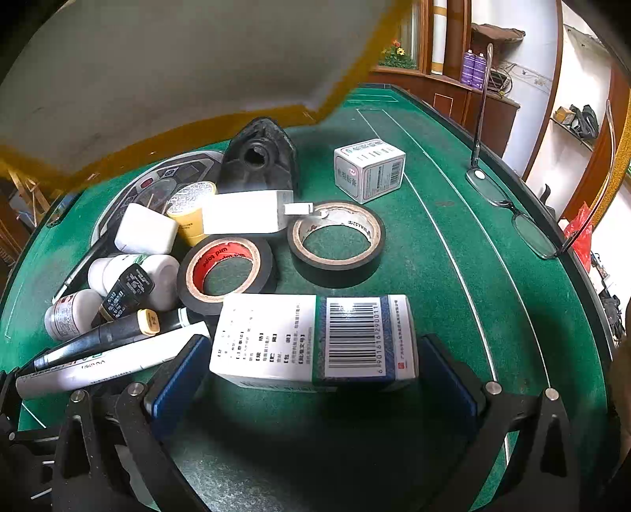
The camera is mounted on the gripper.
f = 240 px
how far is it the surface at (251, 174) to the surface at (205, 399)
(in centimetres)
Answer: 14.5 centimetres.
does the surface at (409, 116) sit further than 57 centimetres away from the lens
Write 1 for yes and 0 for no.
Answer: 0
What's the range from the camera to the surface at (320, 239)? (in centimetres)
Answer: 16.3 centimetres.
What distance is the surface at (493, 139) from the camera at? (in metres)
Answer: 0.992 metres.
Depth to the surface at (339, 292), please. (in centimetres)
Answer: 13.7 centimetres.
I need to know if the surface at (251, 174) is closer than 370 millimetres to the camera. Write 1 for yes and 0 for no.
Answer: 1
